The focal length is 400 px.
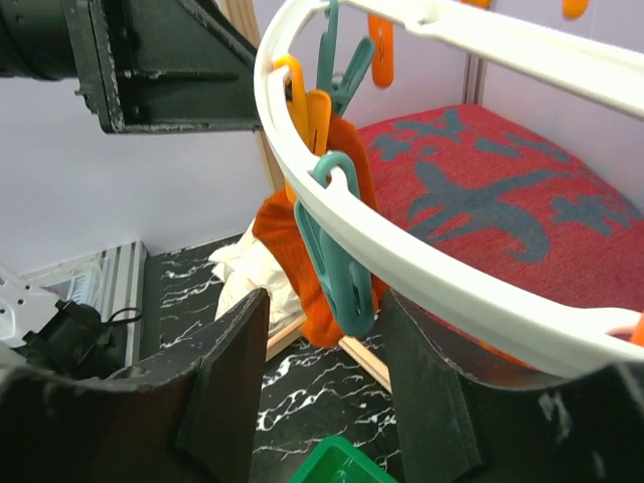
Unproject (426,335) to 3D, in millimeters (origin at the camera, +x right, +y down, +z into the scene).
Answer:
(24, 21, 94)

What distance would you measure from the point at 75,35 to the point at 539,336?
0.205 metres

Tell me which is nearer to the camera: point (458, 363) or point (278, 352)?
point (458, 363)

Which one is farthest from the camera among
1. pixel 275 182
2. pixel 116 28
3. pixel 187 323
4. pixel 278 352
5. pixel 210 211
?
pixel 210 211

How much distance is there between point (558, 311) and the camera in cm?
8.8

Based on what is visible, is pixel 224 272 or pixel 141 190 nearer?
pixel 224 272

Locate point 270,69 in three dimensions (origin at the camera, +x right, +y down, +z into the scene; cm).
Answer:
(-2.3, -7.2, 16.1)

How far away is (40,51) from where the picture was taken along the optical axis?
186 millimetres

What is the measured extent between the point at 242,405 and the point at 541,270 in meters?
0.394

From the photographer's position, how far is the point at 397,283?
4.06 inches

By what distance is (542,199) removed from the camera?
476 mm

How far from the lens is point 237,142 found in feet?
2.404

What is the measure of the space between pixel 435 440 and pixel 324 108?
14.4 cm

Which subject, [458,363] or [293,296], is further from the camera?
[293,296]

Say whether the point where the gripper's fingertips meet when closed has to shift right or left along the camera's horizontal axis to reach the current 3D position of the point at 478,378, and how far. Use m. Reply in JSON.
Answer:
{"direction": "right", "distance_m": 0.027}

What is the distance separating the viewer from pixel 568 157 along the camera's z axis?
577 mm

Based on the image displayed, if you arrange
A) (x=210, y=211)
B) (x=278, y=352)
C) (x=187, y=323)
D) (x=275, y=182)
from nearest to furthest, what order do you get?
(x=275, y=182), (x=278, y=352), (x=187, y=323), (x=210, y=211)

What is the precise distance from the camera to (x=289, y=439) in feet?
1.554

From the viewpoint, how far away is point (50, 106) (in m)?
0.610

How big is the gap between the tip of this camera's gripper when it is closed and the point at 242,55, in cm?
11.1

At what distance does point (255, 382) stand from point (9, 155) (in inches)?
29.21

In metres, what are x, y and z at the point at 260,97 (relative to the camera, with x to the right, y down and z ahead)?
(-0.025, -0.057, 0.150)

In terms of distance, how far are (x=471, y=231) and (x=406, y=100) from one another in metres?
0.408

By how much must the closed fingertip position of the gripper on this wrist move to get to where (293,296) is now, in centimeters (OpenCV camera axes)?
(-4.5, 5.3, 41.3)

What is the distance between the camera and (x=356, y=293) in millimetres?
150

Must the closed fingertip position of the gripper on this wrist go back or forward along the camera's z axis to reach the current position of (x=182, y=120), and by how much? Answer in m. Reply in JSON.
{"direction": "forward", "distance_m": 0.032}

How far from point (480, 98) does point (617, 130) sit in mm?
298
